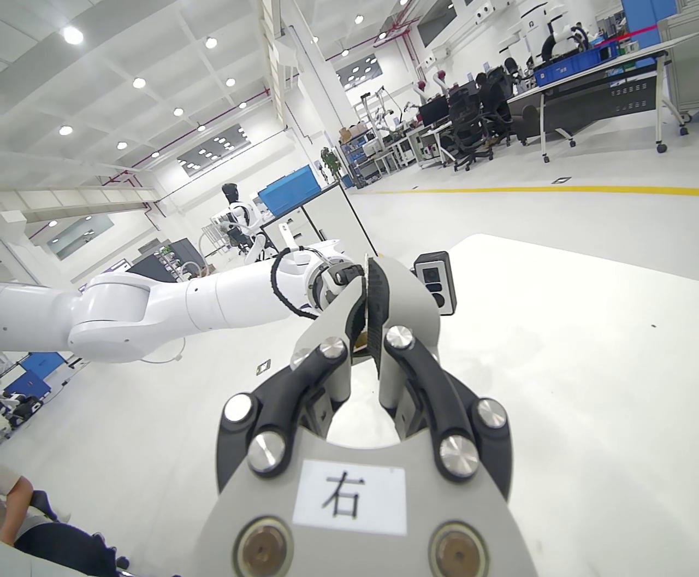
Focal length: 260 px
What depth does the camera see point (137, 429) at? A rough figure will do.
It's 2.12 metres away.
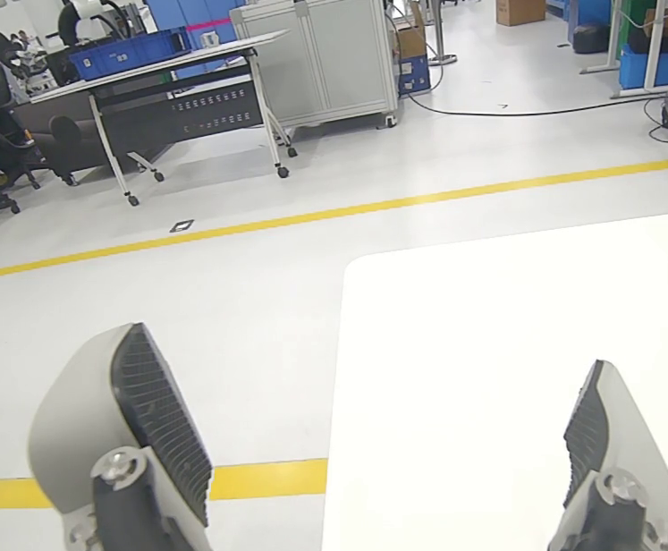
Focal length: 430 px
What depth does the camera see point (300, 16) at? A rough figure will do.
It's 3.09 metres away.
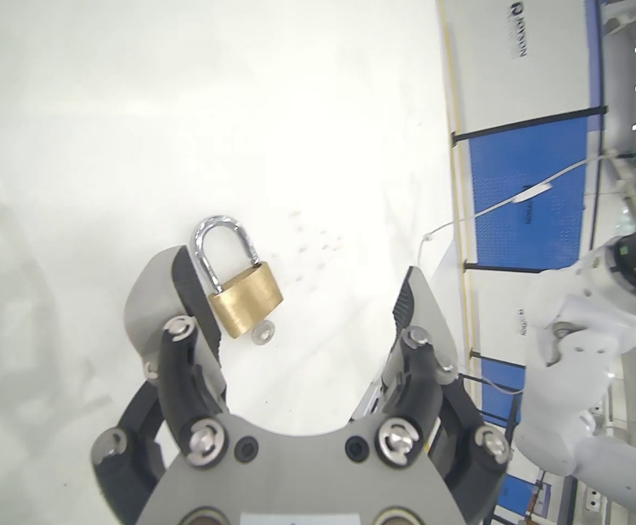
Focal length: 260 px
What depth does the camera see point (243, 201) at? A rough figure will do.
It's 0.18 metres away.
